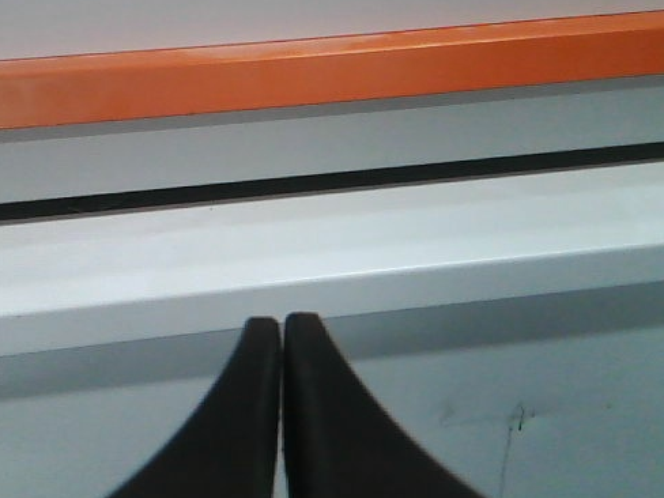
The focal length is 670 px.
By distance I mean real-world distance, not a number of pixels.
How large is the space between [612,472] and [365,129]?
21.9 cm

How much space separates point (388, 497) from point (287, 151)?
23.6 cm

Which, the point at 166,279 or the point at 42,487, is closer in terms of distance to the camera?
the point at 166,279

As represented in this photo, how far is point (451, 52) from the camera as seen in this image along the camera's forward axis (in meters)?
0.265

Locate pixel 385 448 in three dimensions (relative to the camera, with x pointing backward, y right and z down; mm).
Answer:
(-78, 6, 22)

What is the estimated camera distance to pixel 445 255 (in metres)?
0.272

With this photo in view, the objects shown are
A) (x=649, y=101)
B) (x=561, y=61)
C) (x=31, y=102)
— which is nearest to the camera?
(x=31, y=102)

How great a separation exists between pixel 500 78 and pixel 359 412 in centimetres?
21.8

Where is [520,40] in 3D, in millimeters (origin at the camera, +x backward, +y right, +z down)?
(-269, 75, -84)

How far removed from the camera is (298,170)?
0.300m

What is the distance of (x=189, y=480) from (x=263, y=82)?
0.676 feet

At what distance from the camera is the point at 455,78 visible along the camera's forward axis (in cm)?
27.0

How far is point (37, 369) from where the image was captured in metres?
0.262

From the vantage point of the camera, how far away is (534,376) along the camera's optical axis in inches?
12.66

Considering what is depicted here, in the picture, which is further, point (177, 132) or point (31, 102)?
point (177, 132)

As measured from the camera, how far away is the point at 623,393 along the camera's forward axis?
337 mm

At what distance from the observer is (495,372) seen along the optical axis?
316 mm

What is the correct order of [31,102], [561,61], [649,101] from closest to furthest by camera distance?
1. [31,102]
2. [561,61]
3. [649,101]

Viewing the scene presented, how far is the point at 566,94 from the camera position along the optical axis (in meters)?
0.303

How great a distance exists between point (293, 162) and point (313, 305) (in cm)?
6.9

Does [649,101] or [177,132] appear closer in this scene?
[177,132]

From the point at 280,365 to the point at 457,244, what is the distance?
0.189m

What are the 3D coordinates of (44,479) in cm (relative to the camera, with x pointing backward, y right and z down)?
(-29.4, -12.5, 10.0)
